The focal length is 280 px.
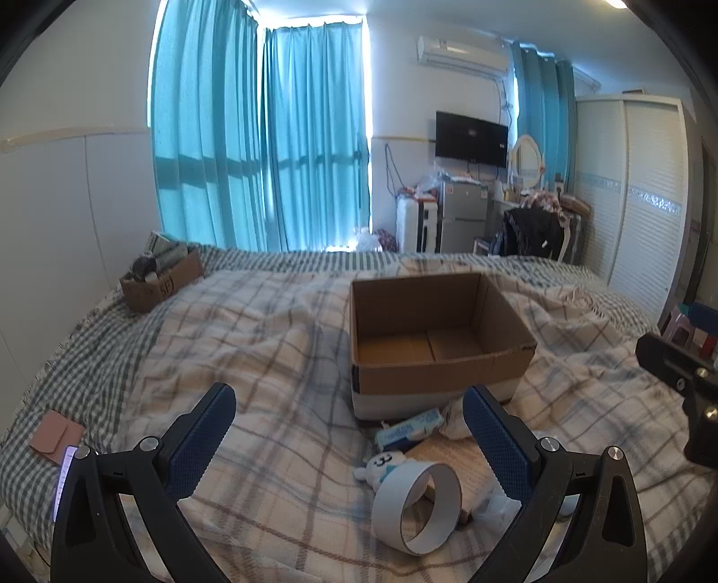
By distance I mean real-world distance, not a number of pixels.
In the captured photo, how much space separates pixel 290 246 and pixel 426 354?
2.40m

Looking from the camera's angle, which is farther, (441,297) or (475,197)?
(475,197)

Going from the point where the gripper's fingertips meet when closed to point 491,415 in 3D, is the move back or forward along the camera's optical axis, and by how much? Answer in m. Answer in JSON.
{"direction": "back", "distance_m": 0.054}

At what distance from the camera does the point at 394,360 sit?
413mm

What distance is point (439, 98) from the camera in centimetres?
182.6

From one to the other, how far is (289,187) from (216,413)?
101.67 inches

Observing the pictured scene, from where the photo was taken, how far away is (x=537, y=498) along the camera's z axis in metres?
0.04

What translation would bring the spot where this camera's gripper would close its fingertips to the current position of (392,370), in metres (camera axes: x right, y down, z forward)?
(0.044, 0.027, 0.135)

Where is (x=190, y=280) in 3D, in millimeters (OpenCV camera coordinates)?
(-425, -70, 657)

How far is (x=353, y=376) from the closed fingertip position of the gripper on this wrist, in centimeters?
15.1

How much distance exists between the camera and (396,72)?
1735 millimetres

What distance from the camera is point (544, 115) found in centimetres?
173.9

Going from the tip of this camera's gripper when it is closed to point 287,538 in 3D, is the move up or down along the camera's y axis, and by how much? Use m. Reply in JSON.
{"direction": "down", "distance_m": 0.122}

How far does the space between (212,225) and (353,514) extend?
141.3cm

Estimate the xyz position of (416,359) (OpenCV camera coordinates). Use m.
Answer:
(0.105, 0.081, 0.412)

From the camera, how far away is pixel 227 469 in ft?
0.57

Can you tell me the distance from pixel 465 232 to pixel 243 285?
1.98 metres

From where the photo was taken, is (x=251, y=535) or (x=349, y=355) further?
(x=349, y=355)

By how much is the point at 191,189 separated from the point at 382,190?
5.540ft

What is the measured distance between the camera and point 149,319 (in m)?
0.44

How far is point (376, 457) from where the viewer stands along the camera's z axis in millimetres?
242

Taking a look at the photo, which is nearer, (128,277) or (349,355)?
(349,355)

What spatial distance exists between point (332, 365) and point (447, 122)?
242.6cm

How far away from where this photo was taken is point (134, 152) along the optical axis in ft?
1.94

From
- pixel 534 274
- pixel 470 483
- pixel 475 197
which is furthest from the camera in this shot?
pixel 475 197

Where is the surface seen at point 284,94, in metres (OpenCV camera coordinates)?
(-0.578, -1.925, 1.903)

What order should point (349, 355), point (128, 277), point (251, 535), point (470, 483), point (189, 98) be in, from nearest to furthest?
1. point (251, 535)
2. point (470, 483)
3. point (349, 355)
4. point (128, 277)
5. point (189, 98)
